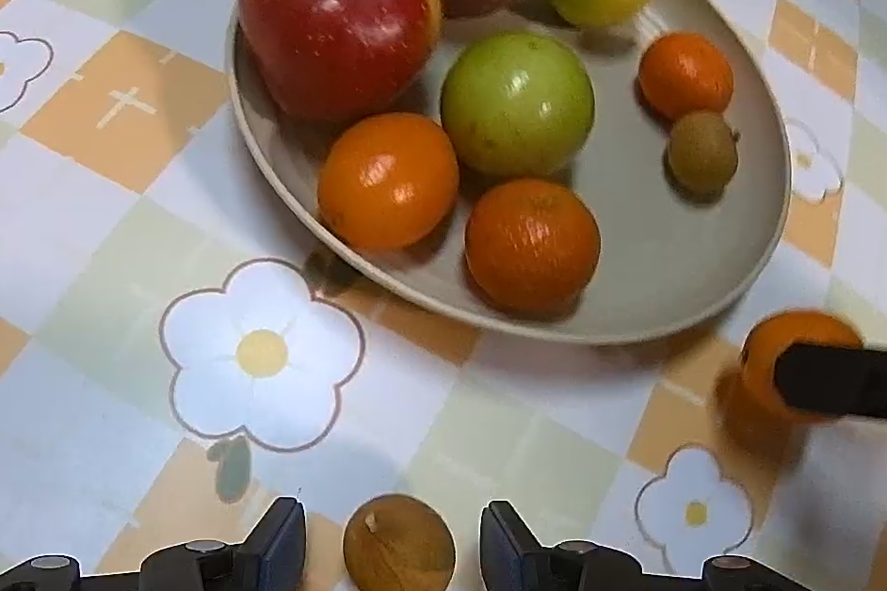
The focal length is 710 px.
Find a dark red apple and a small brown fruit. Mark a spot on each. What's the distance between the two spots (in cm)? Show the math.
Dark red apple: at (337, 5), depth ~ 17.1 cm
Small brown fruit: at (400, 548), depth ~ 15.6 cm
Offset across the image ~ 13.7 cm
Depth offset = 17.1 - 15.6 = 1.5 cm
Distance = sqrt(offset across the image**2 + depth offset**2) = sqrt(13.7**2 + 1.5**2) = 13.8 cm
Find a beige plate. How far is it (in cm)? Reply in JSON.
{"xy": [677, 260], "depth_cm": 21.9}
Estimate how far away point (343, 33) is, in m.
0.173
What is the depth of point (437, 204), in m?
0.187
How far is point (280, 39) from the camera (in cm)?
17.6
